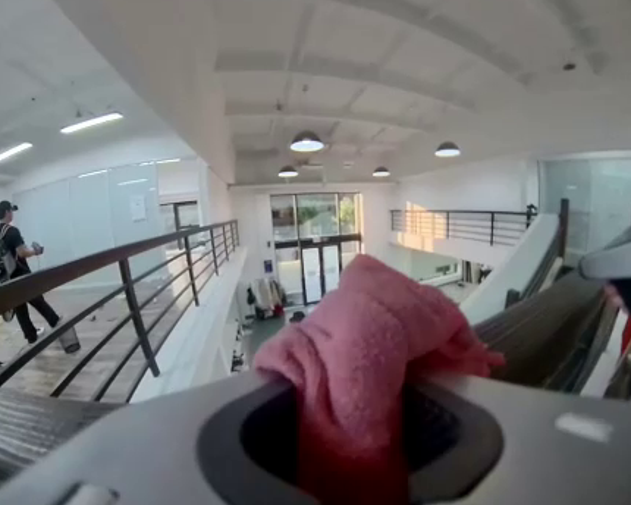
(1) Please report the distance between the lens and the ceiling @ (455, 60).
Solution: 8.5 ft.
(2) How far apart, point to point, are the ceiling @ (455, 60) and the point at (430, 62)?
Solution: 1.5 ft.
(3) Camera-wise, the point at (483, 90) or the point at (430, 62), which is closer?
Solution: The point at (430, 62).
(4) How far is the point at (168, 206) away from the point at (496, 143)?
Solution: 30.2 ft.
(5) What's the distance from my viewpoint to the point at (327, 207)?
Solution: 26.3 ft.
